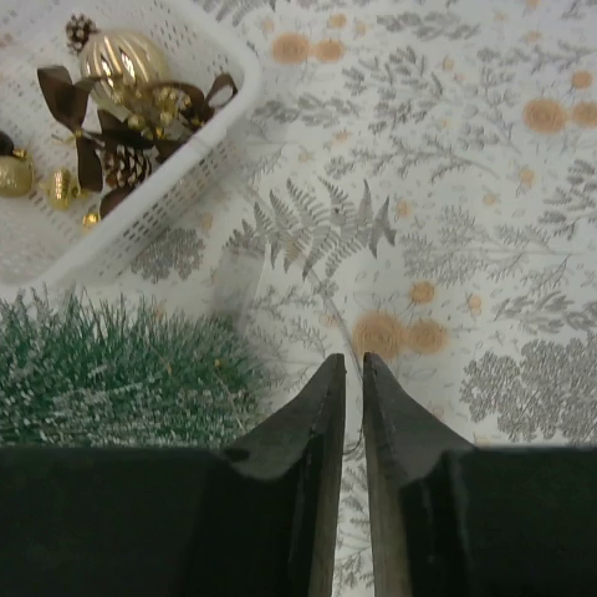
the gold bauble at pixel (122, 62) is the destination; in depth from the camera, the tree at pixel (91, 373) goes farther
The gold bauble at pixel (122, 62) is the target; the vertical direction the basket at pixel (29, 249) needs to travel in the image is up.
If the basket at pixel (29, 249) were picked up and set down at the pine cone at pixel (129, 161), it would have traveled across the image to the right.
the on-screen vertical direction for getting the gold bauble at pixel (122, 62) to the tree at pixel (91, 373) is down
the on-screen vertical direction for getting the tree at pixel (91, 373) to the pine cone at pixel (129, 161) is up
